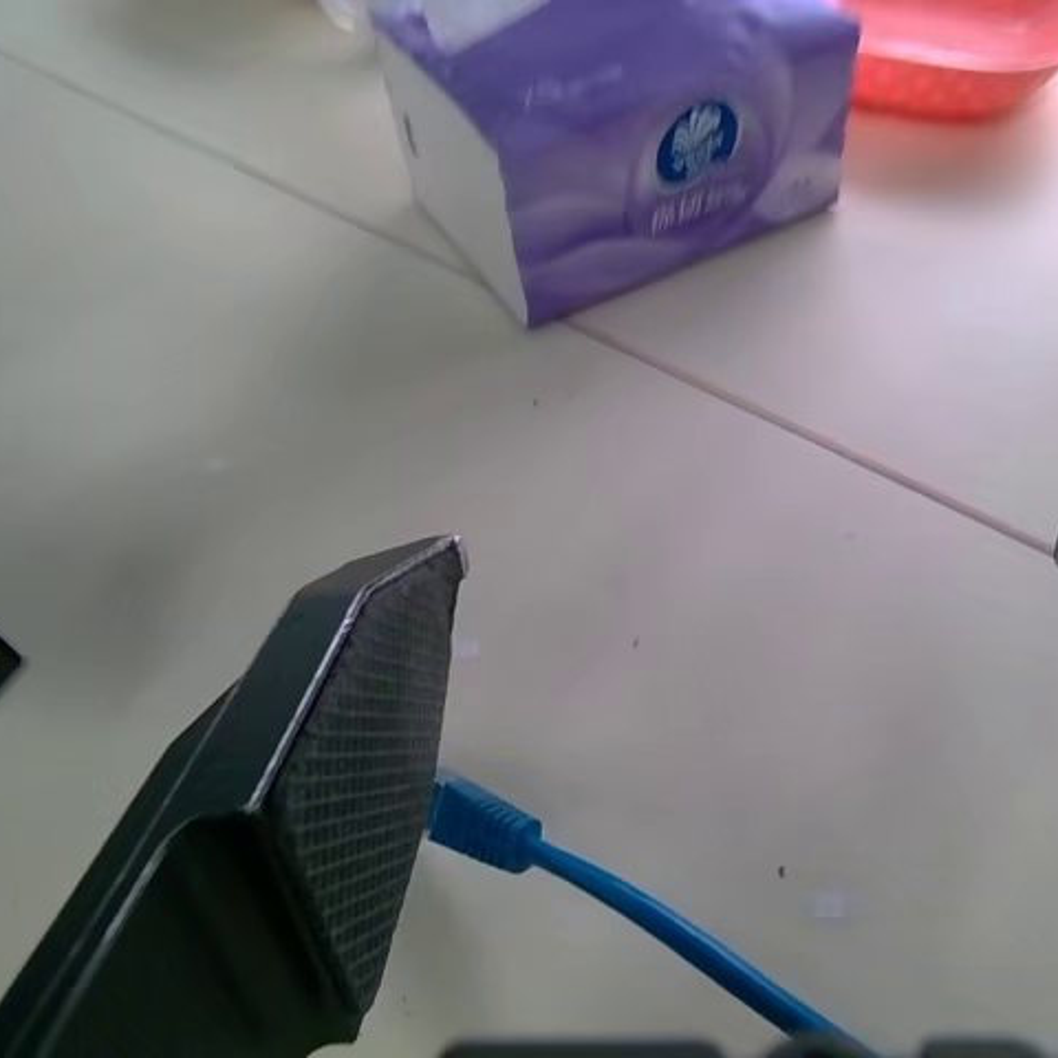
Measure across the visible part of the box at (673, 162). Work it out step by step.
Physical span ~ 13.7 cm
Endpoints: (406, 162), (840, 162)
Span in pixels = 840 - 406 = 434 px
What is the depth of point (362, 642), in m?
0.072
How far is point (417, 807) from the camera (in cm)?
8.3
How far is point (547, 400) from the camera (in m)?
0.237
